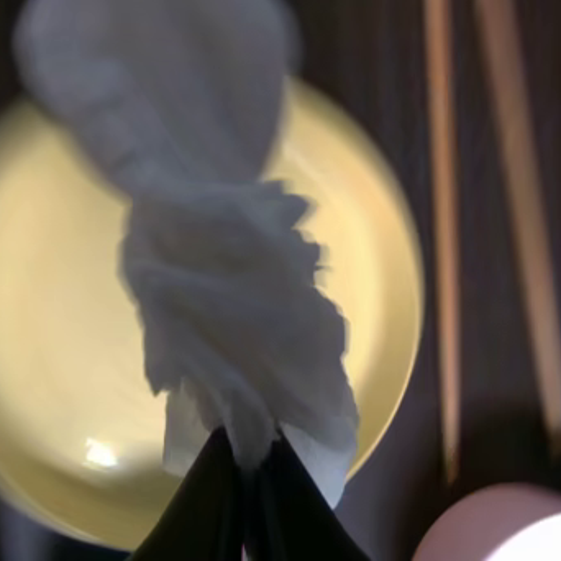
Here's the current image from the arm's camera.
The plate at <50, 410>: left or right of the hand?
left
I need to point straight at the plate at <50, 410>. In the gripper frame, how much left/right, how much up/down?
left by 7.7 cm, down by 7.4 cm
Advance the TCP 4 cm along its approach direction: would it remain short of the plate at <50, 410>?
yep
